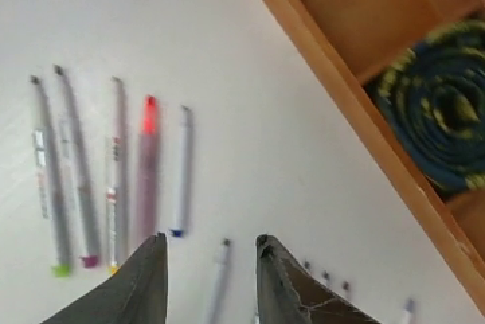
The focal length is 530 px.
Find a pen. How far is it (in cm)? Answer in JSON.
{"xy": [45, 136], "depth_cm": 34.4}
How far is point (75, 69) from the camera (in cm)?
34.8
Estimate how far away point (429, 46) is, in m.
0.281
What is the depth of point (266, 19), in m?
0.341
